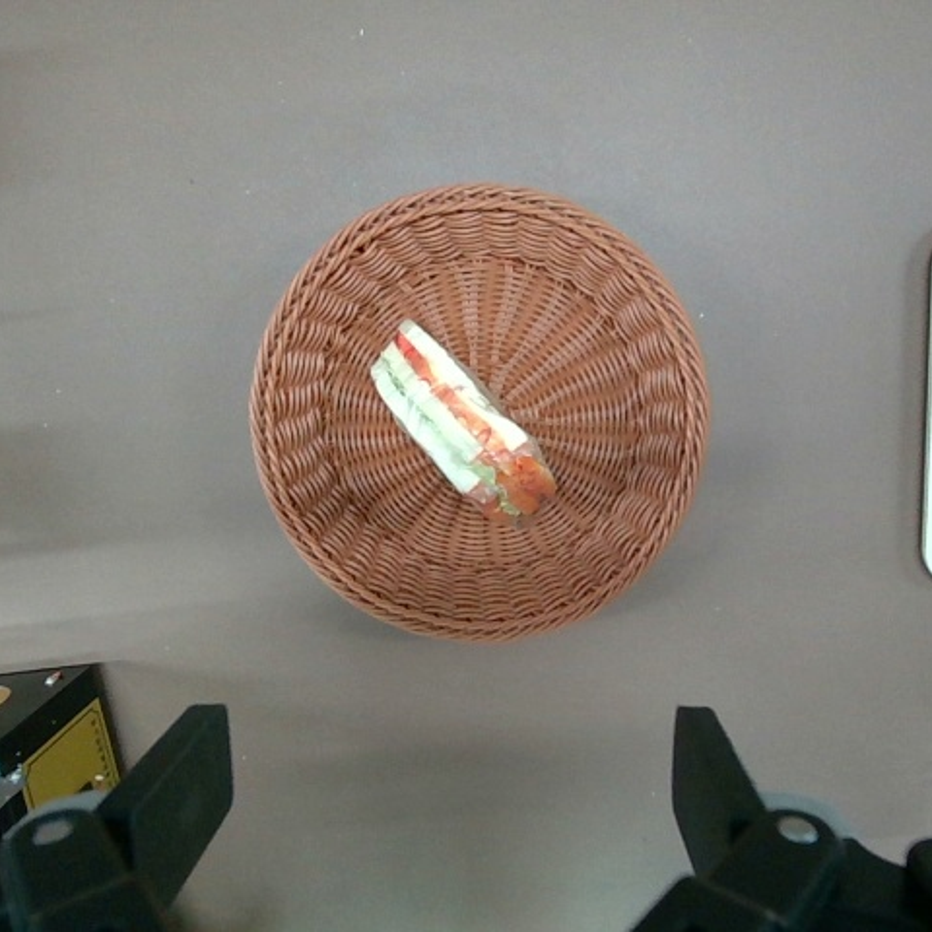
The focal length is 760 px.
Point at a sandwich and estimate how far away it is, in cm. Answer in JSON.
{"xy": [459, 424], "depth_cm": 43.2}
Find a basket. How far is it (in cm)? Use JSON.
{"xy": [313, 468], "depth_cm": 51.4}
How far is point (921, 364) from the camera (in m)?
0.526
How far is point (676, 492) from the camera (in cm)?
48.7
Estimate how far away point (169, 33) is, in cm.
48.7
